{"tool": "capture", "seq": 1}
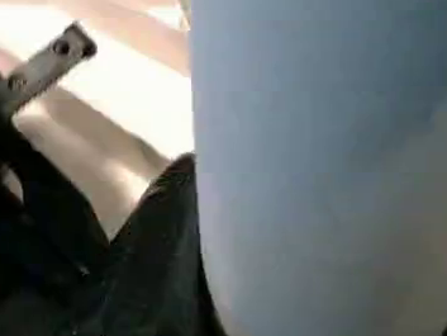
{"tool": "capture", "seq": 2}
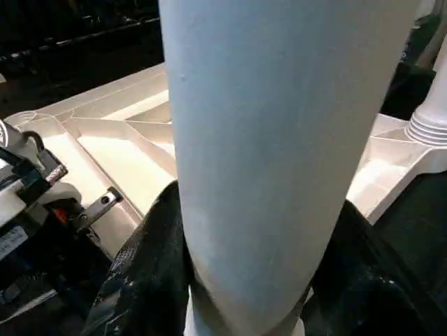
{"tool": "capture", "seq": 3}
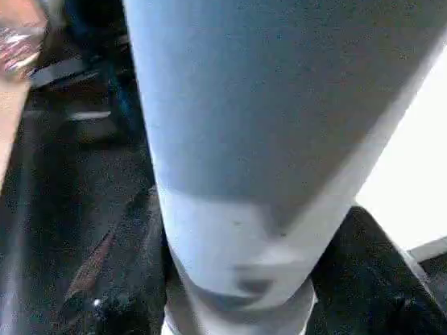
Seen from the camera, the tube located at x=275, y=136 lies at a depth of 4.7 centimetres.
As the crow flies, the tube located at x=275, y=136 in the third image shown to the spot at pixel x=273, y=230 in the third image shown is 2.4 centimetres.
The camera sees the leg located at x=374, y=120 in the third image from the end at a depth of 4.7 centimetres.
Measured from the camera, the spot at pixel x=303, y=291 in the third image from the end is 6.4 centimetres away.
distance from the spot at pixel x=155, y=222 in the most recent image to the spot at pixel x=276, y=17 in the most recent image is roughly 5.6 centimetres
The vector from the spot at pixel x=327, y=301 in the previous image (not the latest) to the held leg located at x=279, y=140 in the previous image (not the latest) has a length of 5.0 centimetres.
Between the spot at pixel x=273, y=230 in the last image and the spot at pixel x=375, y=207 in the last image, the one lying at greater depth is the spot at pixel x=375, y=207 in the last image.
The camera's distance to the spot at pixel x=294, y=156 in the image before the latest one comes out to 4.8 centimetres.
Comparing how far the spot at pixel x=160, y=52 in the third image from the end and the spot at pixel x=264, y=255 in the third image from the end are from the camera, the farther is the spot at pixel x=160, y=52 in the third image from the end.
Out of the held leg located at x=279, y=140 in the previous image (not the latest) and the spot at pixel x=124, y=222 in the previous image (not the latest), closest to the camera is the held leg located at x=279, y=140 in the previous image (not the latest).
